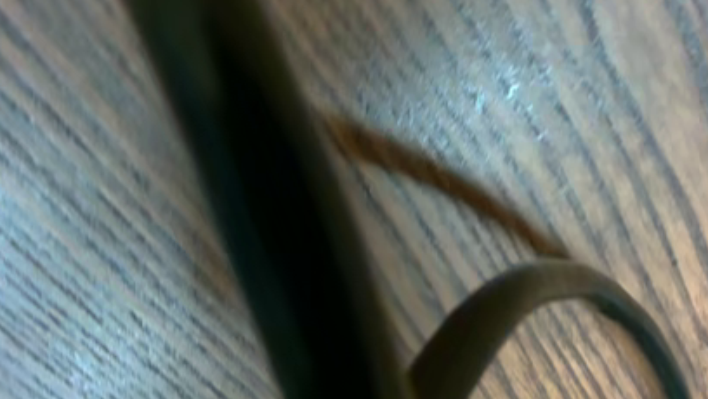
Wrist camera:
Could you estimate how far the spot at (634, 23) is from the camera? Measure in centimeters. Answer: 9 centimeters
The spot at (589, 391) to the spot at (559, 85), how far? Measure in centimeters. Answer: 6 centimeters
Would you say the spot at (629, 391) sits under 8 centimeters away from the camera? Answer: No
